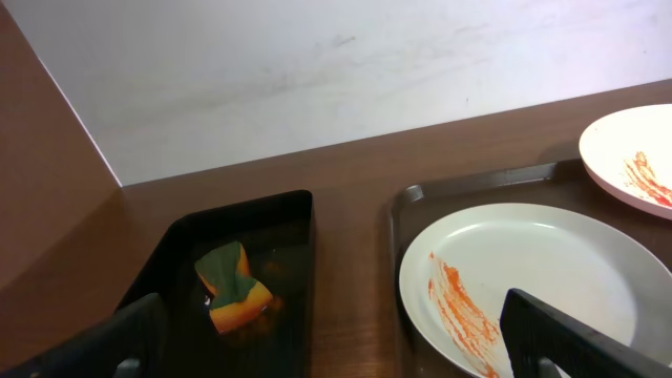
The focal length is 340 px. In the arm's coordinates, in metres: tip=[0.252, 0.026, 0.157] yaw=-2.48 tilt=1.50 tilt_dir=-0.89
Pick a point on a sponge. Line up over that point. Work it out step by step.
Sponge: at (233, 289)
Where the gripper would land: below the picture
Offset right in the picture: about -0.131 m
Offset up in the picture: about 0.160 m
Picture right, in the arm's axes = (cos(yaw), sin(yaw)) = (cos(-2.48), sin(-2.48)) = (-0.789, -0.614)
Picture up, in the arm's axes = (-sin(yaw), cos(yaw)) = (0.614, -0.789)
Move = offset right * picture right + offset up * picture up = -0.131 * (-0.789, -0.614) + 0.160 * (0.614, -0.789) = (0.202, -0.046) m
New position = tip + move = (0.252, 0.026) + (0.202, -0.046) = (0.454, -0.020) m
Length of the move = sqrt(0.202^2 + (-0.046)^2) = 0.207 m
Lined up before the move (within 0.02 m)? 0.207 >= 0.02, so no
